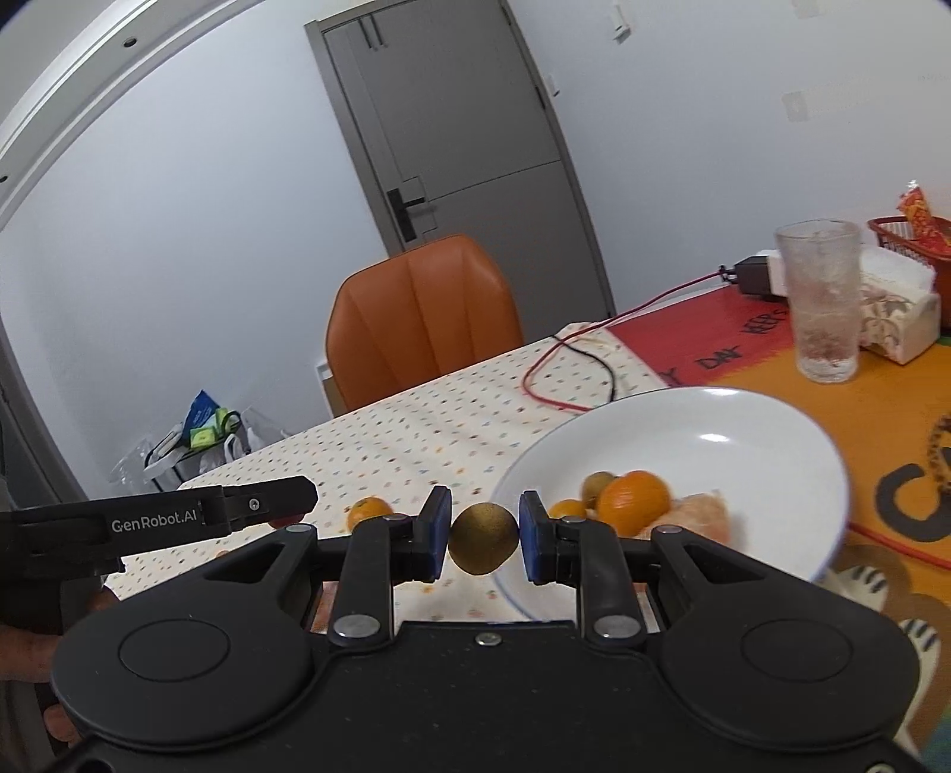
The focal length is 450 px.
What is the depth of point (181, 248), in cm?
168.2
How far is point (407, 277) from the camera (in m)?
1.090
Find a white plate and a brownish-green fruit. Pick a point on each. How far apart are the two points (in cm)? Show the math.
White plate: at (748, 446), depth ~ 25.2 cm
Brownish-green fruit: at (589, 492), depth ~ 26.4 cm
Offset in the image plane ~ 10.9 cm
Depth offset = 26.4 - 25.2 = 1.2 cm
Distance = sqrt(offset in the image plane**2 + depth offset**2) = sqrt(10.9**2 + 1.2**2) = 11.0 cm
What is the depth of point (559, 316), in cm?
205.2
